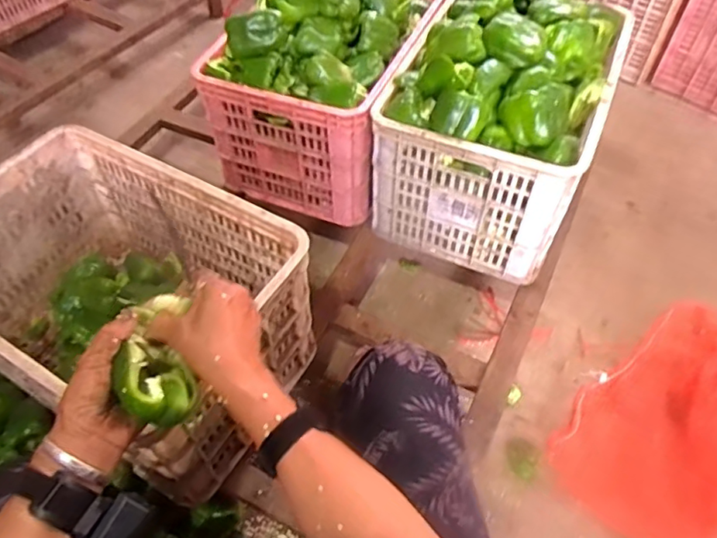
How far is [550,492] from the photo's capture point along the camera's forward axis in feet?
3.057

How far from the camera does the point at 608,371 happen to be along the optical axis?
1.044 meters

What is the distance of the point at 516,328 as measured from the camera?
0.972 m

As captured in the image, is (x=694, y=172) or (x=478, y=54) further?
(x=694, y=172)

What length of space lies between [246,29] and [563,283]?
2.622ft

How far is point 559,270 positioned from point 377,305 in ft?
1.281

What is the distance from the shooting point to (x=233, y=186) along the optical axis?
1279mm

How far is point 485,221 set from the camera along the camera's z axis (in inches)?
38.21

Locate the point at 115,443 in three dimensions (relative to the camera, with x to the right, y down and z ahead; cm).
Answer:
(-20.3, 14.5, 45.5)

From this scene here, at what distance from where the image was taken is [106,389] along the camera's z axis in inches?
17.98

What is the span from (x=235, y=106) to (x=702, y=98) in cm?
120.6

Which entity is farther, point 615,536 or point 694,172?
point 694,172

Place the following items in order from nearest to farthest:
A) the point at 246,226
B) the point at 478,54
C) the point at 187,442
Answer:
the point at 187,442 < the point at 246,226 < the point at 478,54

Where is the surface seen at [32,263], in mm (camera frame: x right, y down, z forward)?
(-617, -11, 1025)

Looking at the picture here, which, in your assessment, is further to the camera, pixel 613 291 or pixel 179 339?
pixel 613 291

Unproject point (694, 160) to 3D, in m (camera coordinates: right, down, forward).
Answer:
(0.809, -0.263, 1.389)

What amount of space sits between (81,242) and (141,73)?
1522 mm

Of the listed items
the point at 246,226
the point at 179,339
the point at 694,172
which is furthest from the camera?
the point at 694,172

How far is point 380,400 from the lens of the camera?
0.507 meters

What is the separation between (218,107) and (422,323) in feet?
1.956

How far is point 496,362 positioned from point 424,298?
0.898 feet

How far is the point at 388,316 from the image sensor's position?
113.9cm

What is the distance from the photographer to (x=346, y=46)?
3.377 feet
